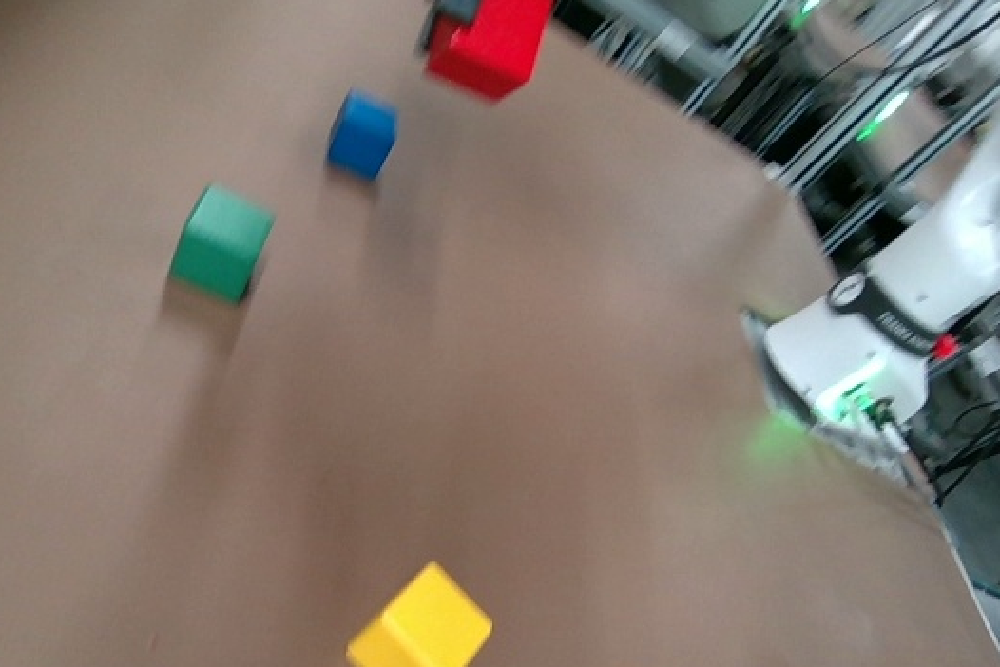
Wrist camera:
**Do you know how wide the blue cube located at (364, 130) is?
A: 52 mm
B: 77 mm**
A

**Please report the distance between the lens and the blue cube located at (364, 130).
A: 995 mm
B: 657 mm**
B

